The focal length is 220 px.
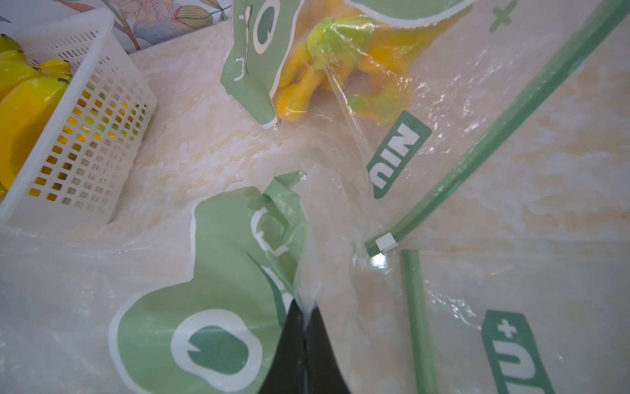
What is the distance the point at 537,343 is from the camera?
0.469 ft

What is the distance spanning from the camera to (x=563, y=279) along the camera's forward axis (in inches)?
5.97

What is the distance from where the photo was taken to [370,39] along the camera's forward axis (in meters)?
0.145

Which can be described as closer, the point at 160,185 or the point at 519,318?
the point at 519,318

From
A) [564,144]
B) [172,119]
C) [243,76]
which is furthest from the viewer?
[172,119]

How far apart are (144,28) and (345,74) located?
0.467m

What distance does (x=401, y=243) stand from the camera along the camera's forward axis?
0.187m

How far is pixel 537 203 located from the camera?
17.0 centimetres

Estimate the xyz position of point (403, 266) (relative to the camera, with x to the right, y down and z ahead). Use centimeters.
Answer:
(7.7, 5.8, 17.7)

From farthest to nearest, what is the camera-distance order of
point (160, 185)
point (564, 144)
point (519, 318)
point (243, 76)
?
point (160, 185) → point (243, 76) → point (564, 144) → point (519, 318)

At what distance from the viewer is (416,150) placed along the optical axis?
16.0 cm

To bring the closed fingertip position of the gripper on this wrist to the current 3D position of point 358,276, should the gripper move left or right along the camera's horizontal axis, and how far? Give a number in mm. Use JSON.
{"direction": "right", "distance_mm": 43}

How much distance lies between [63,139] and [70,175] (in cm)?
3.5

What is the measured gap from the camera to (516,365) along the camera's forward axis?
0.142 m

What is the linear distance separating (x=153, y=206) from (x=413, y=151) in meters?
0.298

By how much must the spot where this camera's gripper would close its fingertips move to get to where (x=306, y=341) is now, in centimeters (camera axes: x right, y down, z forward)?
(-0.1, -0.4, -2.3)

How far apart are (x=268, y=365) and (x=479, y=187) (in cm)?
20.1

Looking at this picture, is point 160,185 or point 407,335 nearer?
point 407,335

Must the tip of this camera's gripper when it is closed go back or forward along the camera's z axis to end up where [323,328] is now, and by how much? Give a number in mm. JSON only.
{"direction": "back", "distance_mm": 19}

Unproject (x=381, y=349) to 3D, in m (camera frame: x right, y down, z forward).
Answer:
(0.056, 0.114, 0.166)

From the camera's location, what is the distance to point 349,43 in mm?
147

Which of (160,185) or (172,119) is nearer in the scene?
(160,185)

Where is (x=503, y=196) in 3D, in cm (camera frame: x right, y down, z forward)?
(15.8, 0.6, 17.8)

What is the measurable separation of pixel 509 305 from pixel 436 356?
0.202ft

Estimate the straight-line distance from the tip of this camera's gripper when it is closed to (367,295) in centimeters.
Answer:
10.3

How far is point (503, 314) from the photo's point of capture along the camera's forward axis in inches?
5.89

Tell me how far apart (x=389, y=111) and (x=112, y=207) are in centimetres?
34.5
